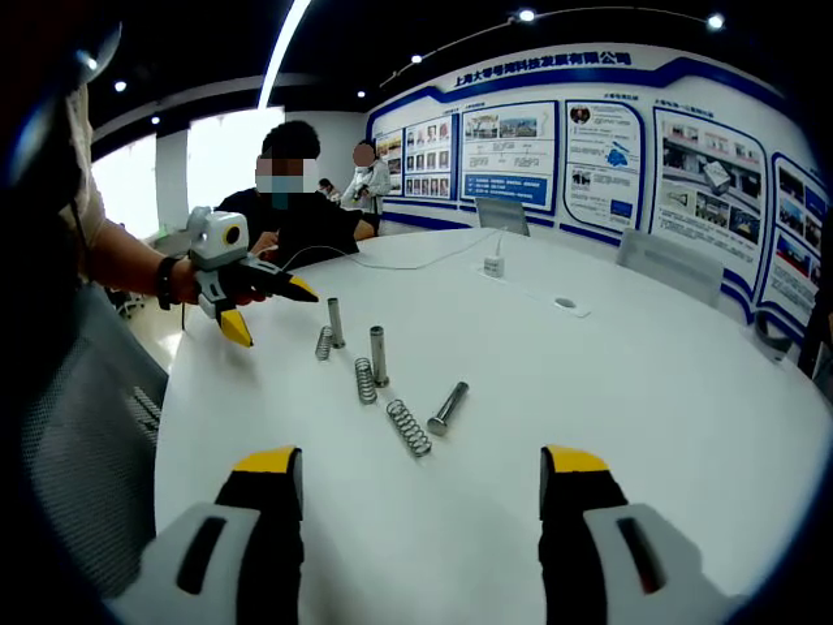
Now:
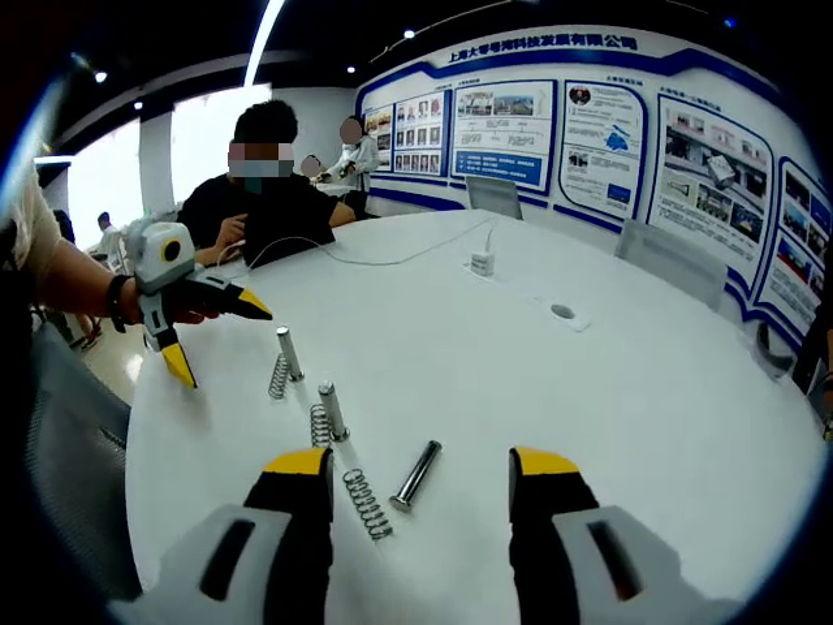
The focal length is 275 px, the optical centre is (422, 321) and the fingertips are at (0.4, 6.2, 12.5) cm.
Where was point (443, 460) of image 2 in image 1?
[469, 400]
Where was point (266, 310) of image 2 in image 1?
[313, 293]
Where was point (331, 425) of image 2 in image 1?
[374, 374]
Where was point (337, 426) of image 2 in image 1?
[380, 375]
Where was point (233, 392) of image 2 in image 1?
[281, 357]
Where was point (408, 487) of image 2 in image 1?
[446, 409]
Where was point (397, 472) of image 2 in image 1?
[433, 406]
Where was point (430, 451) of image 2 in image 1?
[460, 388]
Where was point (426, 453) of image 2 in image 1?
[457, 389]
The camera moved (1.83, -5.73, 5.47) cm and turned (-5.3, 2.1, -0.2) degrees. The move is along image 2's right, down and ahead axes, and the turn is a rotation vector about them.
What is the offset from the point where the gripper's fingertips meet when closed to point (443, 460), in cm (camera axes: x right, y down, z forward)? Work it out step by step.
In image 1: (469, 400)
Lens distortion: too large to triangulate
Depth ≈ 18.8 cm
Right of the camera ≈ 1.6 cm
Down from the camera ≈ 10.5 cm
From the fingertips = (right, down, depth) - fingertips = (1.6, 10.5, 18.8) - (0.4, 6.2, 12.5) = (1.2, 4.3, 6.3) cm
Between the fingers? no
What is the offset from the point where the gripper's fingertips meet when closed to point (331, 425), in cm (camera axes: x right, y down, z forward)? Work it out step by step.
In image 1: (374, 374)
Lens distortion: too large to triangulate
Depth ≈ 18.9 cm
Right of the camera ≈ -6.8 cm
Down from the camera ≈ 7.8 cm
From the fingertips = (right, down, depth) - fingertips = (-6.8, 7.8, 18.9) - (0.4, 6.2, 12.5) = (-7.2, 1.6, 6.4) cm
Between the fingers? no
